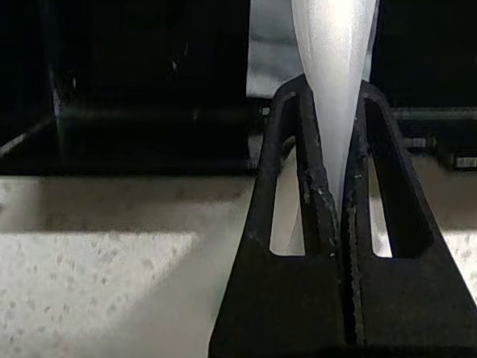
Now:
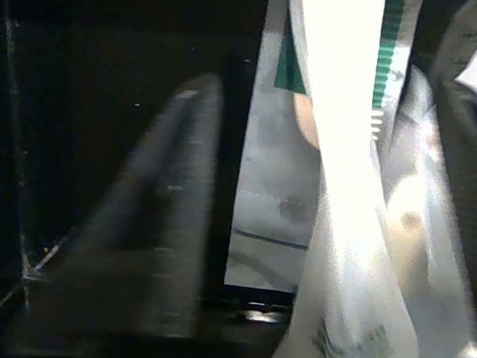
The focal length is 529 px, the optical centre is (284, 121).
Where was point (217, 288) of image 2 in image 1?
[241, 99]
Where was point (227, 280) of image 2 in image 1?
[247, 92]
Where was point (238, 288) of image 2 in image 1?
[260, 95]
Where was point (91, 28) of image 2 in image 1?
out of view
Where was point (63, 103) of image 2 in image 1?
out of view
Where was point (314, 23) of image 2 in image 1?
out of view
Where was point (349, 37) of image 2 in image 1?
out of view
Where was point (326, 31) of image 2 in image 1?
out of view
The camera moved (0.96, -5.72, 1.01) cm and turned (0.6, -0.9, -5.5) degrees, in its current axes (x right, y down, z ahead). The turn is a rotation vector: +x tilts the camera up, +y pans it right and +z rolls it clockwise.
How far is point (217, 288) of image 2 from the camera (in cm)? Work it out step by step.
Same point in image 1: (241, 99)
Lens distortion: small
Without the rotation = (241, 99) rotated by (-0.6, 0.9, 5.5) degrees = (251, 101)
Shift in y = 101 − 288 = -187 px
Pixels from centre = 101 − 121 = -20 px
Depth = (focal length × move down − pixels from centre × move ahead) ÷ shift = (529 × (-5.72) − (-20) × 1.01) ÷ (-187) = (-3025.88 − (-20.2)) ÷ (-187) = -3005.68 ÷ (-187) = 16.1 cm
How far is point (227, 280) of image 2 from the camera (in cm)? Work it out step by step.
Same point in image 1: (247, 92)
Lens distortion: small
Without the rotation = (247, 92) rotated by (-0.6, 0.9, 5.5) degrees = (258, 95)
Shift in y = 95 − 280 = -185 px
Pixels from centre = 95 − 121 = -26 px
Depth = (focal length × move down − pixels from centre × move ahead) ÷ shift = (529 × (-5.72) − (-26) × 1.01) ÷ (-185) = (-3025.88 − (-26.26)) ÷ (-185) = -2999.62 ÷ (-185) = 16.2 cm
